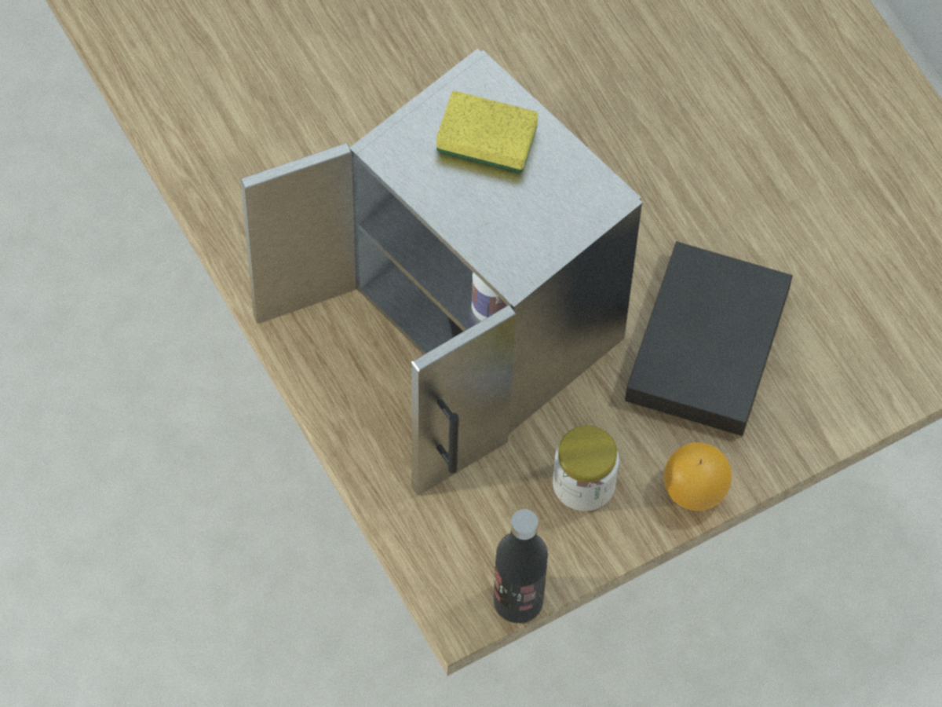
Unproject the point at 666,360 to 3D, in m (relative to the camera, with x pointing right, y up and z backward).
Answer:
(0.239, -0.009, -3.907)

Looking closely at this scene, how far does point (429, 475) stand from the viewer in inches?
150.80

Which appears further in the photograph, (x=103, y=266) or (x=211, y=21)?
(x=103, y=266)

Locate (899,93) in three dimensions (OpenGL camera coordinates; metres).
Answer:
(0.552, 0.335, -4.131)

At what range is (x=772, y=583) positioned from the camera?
482.8 cm

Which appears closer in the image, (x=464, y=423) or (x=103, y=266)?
(x=464, y=423)

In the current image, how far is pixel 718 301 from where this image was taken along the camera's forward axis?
12.944 ft

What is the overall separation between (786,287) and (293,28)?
28.98 inches

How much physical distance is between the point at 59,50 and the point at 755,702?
156.8 centimetres

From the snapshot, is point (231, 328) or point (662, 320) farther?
point (231, 328)

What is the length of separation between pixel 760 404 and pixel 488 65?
1.813ft

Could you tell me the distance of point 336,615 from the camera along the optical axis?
479.3 centimetres

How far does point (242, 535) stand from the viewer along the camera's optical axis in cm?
484.9

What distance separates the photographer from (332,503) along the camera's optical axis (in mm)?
4875

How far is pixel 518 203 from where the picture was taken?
11.996 ft

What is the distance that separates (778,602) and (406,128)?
1391mm

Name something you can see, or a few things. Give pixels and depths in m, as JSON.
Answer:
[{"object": "bottle", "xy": [520, 570], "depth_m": 3.659}, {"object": "box", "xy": [708, 338], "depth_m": 3.922}]

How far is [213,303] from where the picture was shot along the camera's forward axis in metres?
5.026
